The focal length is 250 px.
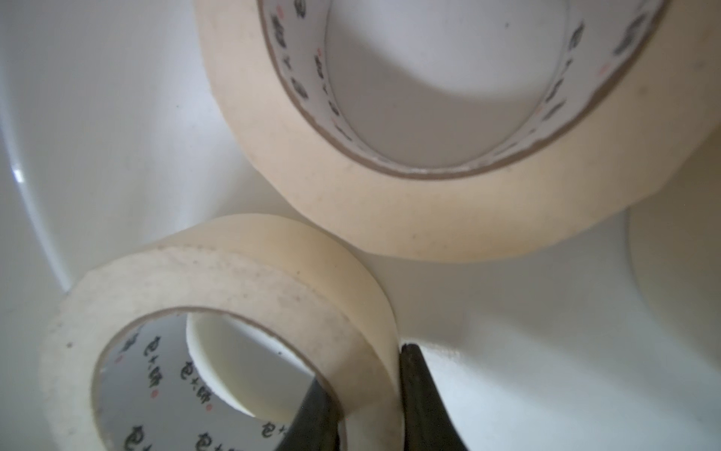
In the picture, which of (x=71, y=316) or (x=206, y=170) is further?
(x=206, y=170)

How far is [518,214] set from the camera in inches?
2.38

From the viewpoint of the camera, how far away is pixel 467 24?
0.265ft

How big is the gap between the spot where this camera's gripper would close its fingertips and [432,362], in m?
0.027

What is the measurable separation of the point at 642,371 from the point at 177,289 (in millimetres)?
158

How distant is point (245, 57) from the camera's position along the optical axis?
64 mm

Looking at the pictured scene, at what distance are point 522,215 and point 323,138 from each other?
0.170 feet

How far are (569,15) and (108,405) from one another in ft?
0.619

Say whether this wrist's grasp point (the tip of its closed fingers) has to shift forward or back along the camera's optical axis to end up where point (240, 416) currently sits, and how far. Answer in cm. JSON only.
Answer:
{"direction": "forward", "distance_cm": 2.6}

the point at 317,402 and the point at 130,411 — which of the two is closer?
the point at 317,402

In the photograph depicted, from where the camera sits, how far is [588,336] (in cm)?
9.2

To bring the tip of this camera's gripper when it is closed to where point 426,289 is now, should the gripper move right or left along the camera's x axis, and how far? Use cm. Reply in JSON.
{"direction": "right", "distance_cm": 2.0}

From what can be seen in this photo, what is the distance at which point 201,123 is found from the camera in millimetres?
99

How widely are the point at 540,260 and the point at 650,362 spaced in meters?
0.051

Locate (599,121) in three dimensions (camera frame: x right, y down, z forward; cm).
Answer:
(5.1, -2.0, 5.4)

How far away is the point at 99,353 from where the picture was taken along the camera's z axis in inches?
3.13

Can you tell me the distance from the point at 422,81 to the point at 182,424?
15.5 centimetres

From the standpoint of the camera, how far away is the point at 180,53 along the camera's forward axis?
9.4cm

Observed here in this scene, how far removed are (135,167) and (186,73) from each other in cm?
4.4

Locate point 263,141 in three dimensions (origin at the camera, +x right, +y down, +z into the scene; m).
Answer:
(-0.027, -0.020, 0.068)

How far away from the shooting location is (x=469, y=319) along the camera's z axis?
99mm

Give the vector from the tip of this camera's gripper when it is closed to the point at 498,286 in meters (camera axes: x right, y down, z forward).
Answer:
(0.046, -0.028, 0.000)

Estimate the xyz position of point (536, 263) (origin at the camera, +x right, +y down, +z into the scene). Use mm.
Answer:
(62, 14, 91)

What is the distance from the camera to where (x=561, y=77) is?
0.072m

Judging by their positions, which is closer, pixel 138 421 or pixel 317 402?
pixel 317 402
